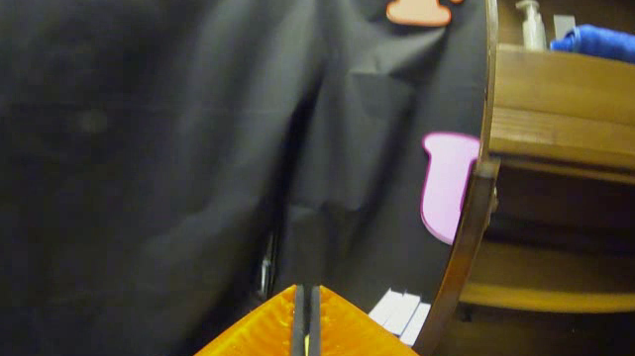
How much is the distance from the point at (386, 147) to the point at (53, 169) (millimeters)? Approx. 660 millimetres
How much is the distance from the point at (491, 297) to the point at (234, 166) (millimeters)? Approx. 499 millimetres
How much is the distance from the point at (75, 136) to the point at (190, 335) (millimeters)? Approx. 502 millimetres
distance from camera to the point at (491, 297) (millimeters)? Approx. 345 millimetres
